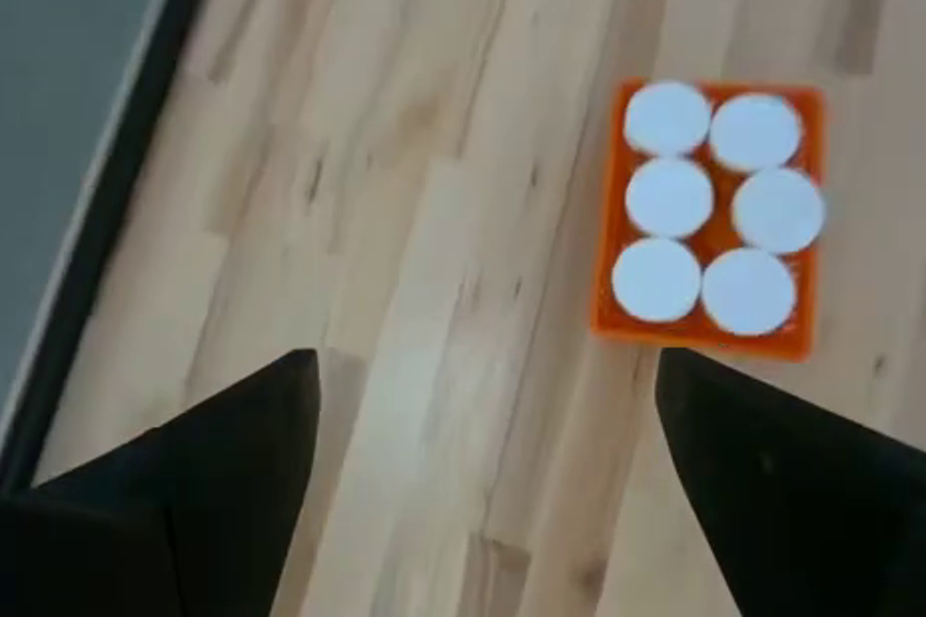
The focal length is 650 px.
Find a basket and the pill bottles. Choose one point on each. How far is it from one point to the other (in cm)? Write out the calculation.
Basket: pixel (607, 310), depth ≈ 35.9 cm
Pill bottles: pixel (707, 210), depth ≈ 34.2 cm
Difference in the image plane ≈ 7.3 cm
Depth difference = 35.9 - 34.2 = 1.7 cm
Straight-line distance = sqrt(difference in the image plane^2 + depth difference^2) = sqrt(7.3^2 + 1.7^2) = 7.5 cm
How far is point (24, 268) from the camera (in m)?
1.495
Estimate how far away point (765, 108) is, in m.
0.346
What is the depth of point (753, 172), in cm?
34.3
